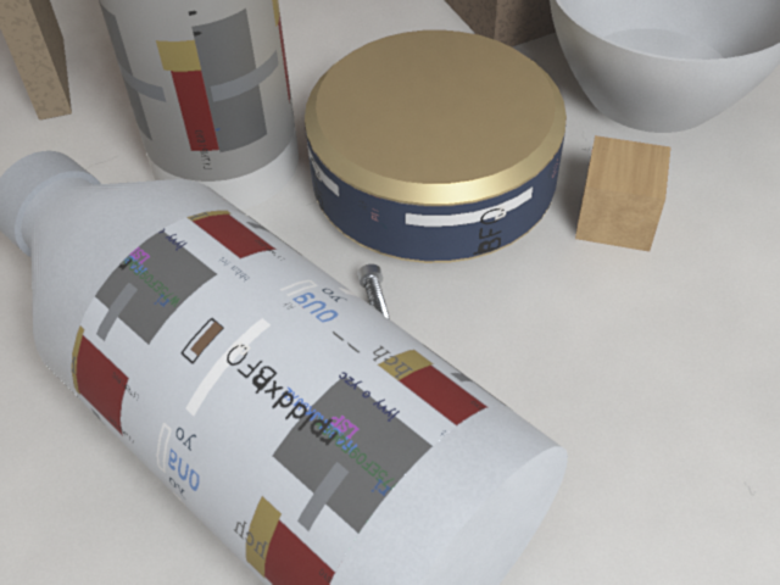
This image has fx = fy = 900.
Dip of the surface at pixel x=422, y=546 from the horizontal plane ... 26°
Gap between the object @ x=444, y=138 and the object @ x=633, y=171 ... 0.01 meters
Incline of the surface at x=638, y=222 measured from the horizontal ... 90°
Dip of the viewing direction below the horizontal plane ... 51°
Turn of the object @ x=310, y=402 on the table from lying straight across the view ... 43°
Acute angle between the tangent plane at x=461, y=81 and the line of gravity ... 90°
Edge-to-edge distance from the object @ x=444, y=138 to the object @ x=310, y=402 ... 0.04 meters
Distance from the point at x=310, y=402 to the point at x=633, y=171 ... 0.15 meters
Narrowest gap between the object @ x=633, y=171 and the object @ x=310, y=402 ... 0.09 meters
